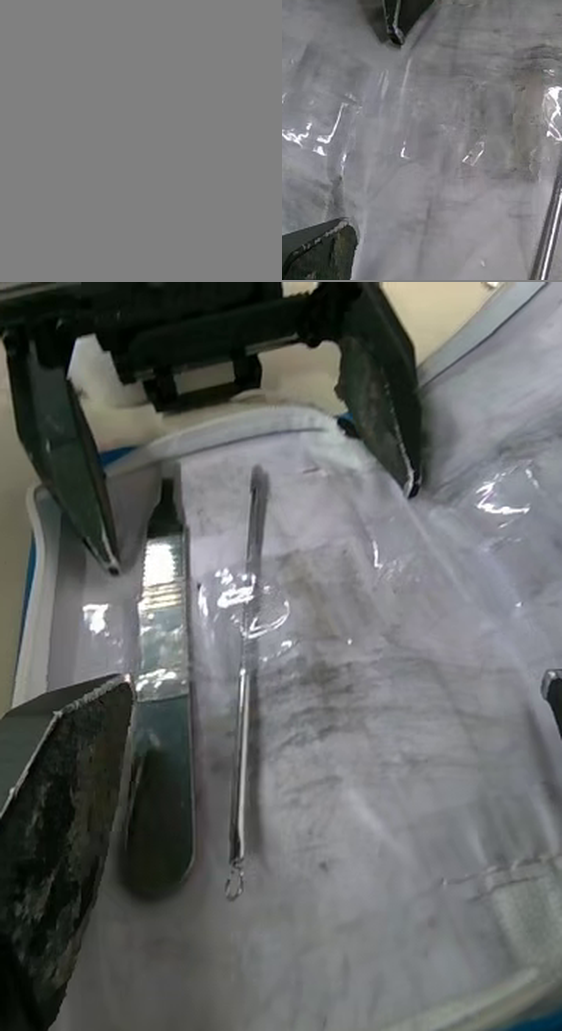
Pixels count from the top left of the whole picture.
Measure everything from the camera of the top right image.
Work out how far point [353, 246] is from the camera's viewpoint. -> 4.0 in
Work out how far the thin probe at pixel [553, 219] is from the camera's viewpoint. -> 4.0 in
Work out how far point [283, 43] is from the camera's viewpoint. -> 5.5 in
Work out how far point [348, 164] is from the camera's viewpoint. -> 4.7 in
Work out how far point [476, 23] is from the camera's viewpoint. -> 6.1 in
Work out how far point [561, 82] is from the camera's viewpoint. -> 5.1 in
